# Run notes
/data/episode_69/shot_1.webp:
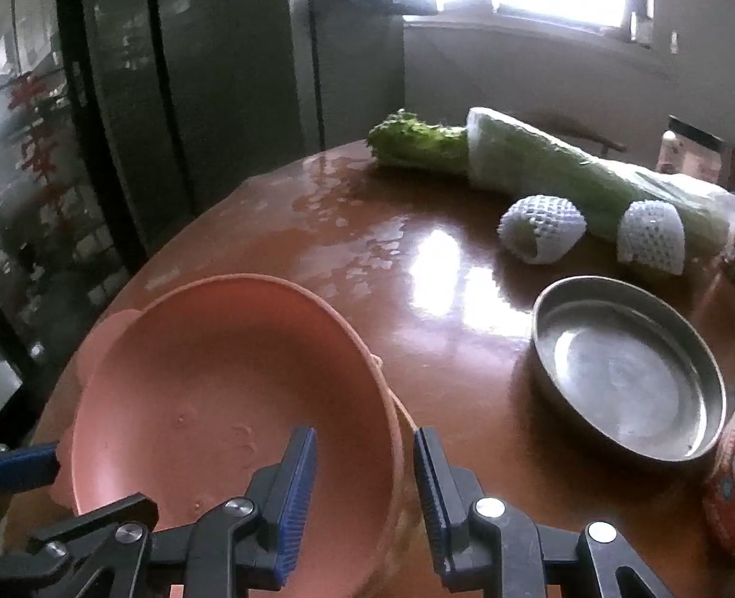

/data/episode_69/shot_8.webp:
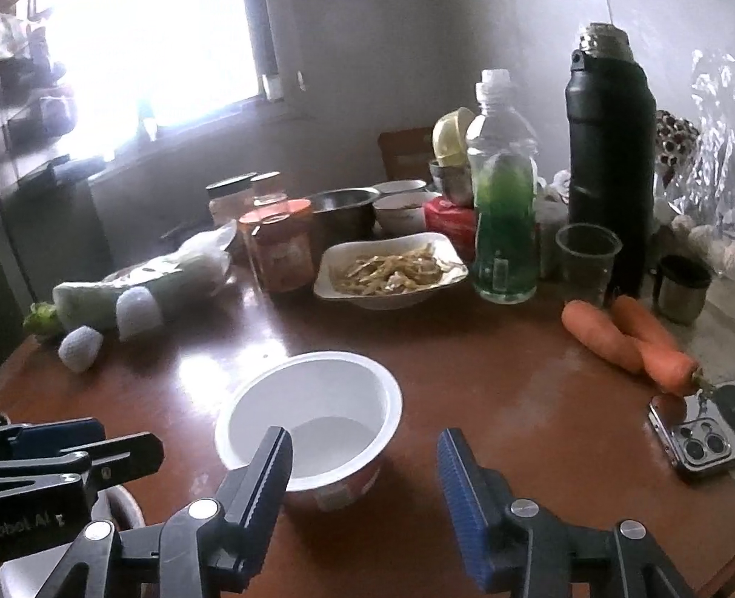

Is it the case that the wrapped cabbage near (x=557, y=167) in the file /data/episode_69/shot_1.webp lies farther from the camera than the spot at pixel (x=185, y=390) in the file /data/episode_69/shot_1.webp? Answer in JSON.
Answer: {"result": true}
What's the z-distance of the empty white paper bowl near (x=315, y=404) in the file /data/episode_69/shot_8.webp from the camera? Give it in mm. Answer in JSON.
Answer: {"result_mm": 251}
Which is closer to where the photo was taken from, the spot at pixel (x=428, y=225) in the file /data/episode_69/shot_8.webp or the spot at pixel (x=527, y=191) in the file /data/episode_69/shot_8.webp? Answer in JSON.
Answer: {"result": "spot at pixel (x=527, y=191) in the file /data/episode_69/shot_8.webp"}
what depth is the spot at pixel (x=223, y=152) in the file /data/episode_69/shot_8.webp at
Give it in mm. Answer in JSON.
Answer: {"result_mm": 1282}
